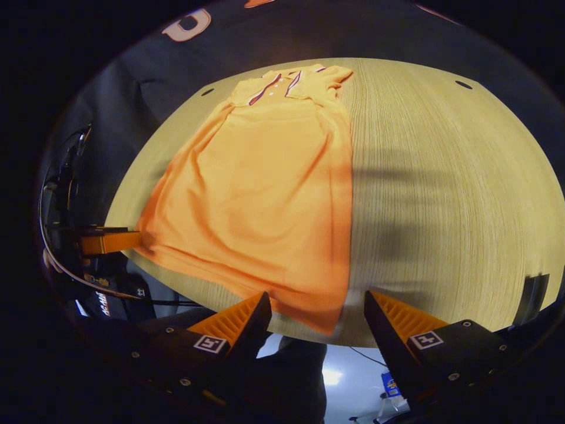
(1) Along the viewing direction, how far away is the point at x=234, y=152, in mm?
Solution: 247 mm from the camera.
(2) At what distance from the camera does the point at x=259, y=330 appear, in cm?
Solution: That's 10.9 cm.
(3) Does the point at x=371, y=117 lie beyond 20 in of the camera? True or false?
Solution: False
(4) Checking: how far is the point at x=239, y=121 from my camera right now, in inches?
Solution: It's about 11.2 in away.
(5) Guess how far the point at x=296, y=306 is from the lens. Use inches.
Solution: Looks like 5.6 in.
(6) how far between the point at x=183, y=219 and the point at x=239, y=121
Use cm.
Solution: approx 20.1 cm
